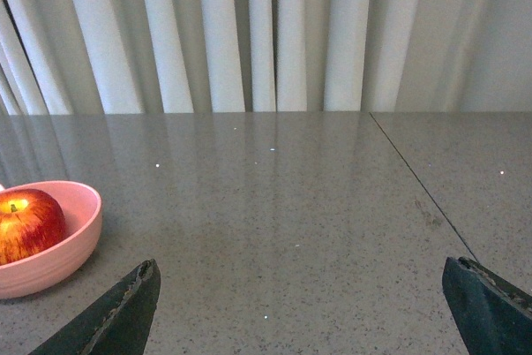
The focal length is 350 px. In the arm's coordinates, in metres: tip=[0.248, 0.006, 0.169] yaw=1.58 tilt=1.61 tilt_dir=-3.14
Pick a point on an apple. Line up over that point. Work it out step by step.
Apple: at (18, 226)
Spot straight below the gripper: below the picture
Gap right in the picture ~ -0.210 m
Gap up in the picture ~ 0.157 m
Picture right, in the arm's axes = (cos(yaw), sin(yaw)) = (cos(1.58), sin(1.58)) = (-0.009, 1.000)
Picture up, in the arm's axes = (-sin(yaw), cos(yaw)) = (-1.000, -0.009)
Move = gap right * picture right + gap up * picture up = -0.210 * (-0.009, 1.000) + 0.157 * (-1.000, -0.009) = (-0.155, -0.211) m
Goal = tip + move = (0.248, 0.006) + (-0.155, -0.211) = (0.093, -0.205) m
Distance to move = sqrt((-0.155)**2 + (-0.211)**2) = 0.262 m
Lined up to begin with (within 0.02 m)? 0.262 >= 0.02, so no
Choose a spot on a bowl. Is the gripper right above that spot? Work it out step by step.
Bowl: at (63, 258)
Spot straight below the gripper: below the picture
Gap right in the picture ~ -0.169 m
Gap up in the picture ~ 0.141 m
Picture right, in the arm's axes = (cos(yaw), sin(yaw)) = (cos(1.58), sin(1.58)) = (-0.009, 1.000)
Picture up, in the arm's axes = (-sin(yaw), cos(yaw)) = (-1.000, -0.009)
Move = gap right * picture right + gap up * picture up = -0.169 * (-0.009, 1.000) + 0.141 * (-1.000, -0.009) = (-0.139, -0.170) m
Goal = tip + move = (0.248, 0.006) + (-0.139, -0.170) = (0.109, -0.164) m
Distance to move = sqrt((-0.139)**2 + (-0.170)**2) = 0.220 m
Lined up (within 0.02 m)? 0.220 >= 0.02, so no
